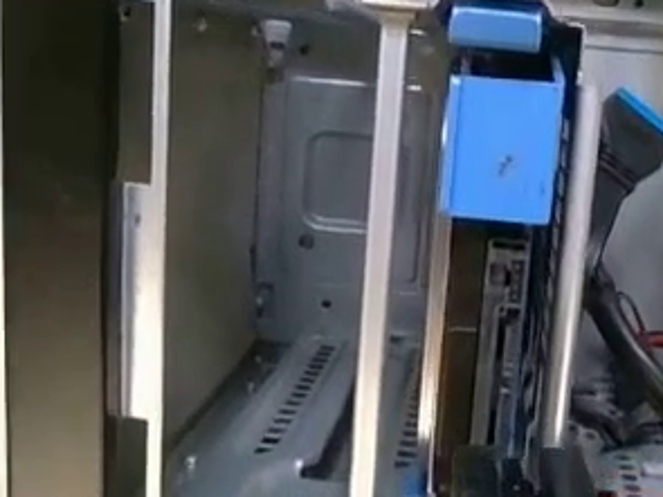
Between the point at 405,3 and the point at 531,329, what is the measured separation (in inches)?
2.67

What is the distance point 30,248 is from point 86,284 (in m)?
0.012

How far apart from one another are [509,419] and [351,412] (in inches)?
3.59

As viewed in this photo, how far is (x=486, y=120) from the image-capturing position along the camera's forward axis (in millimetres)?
161

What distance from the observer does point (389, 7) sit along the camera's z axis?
162mm

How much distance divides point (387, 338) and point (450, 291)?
0.054 feet

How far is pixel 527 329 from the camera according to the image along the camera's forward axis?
0.174 meters

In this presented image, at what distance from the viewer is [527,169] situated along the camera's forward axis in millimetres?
162

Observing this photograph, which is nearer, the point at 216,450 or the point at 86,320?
the point at 86,320

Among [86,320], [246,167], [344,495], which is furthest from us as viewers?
[246,167]

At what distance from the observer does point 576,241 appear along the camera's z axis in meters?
0.171

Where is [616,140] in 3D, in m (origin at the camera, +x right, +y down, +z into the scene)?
(0.081, -0.031, 0.243)

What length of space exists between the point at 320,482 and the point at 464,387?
61 mm

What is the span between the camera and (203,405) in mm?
255

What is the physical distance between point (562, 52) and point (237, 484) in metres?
0.124

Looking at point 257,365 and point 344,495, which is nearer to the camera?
point 344,495

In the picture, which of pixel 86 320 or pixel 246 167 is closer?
pixel 86 320

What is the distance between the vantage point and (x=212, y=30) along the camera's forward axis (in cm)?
25.3

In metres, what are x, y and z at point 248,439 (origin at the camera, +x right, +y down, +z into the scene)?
(-0.021, 0.050, 0.239)

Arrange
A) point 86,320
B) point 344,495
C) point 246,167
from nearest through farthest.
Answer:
point 86,320 < point 344,495 < point 246,167

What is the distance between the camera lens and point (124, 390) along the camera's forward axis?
0.571 feet

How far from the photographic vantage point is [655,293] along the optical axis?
31.1cm

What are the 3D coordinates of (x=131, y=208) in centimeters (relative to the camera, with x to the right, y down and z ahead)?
(-3.5, -0.7, 16.6)
